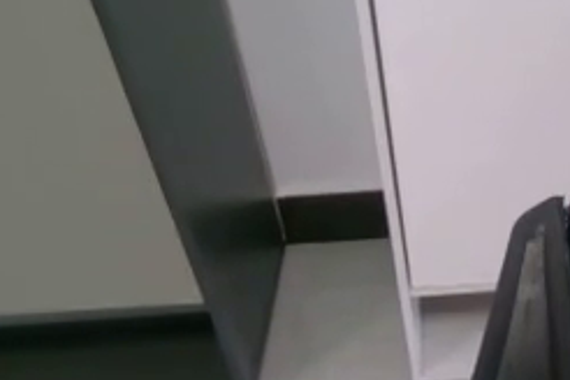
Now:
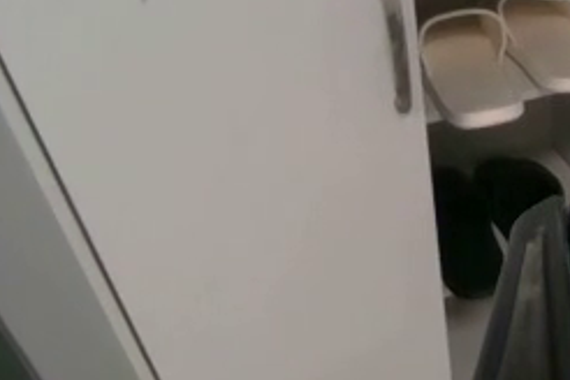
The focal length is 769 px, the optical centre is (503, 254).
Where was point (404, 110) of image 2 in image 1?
out of view
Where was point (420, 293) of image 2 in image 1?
out of view
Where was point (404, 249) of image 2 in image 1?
out of view
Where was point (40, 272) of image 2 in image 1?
out of view
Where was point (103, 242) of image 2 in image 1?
out of view
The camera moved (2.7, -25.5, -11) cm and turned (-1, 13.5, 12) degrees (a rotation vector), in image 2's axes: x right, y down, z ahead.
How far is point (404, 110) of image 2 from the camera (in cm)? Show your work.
In image 1: out of view, so can't triangulate
Depth: about 55.1 cm
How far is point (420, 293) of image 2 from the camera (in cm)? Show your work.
In image 1: out of view, so can't triangulate
Depth: about 68.5 cm
